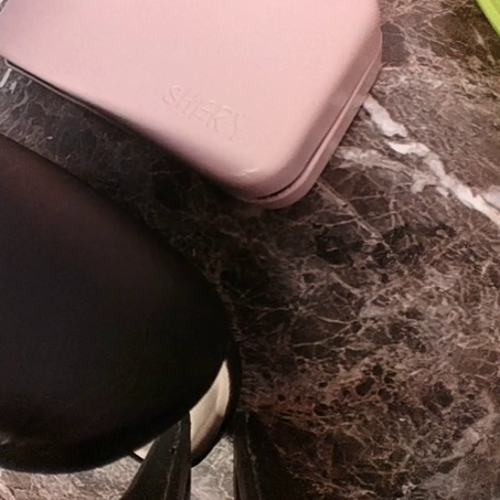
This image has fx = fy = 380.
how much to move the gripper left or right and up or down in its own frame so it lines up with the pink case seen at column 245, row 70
0.8 centimetres right / 8.6 centimetres up.
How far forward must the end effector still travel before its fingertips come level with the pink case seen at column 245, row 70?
3.1 centimetres.
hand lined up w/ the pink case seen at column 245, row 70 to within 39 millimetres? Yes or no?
No.
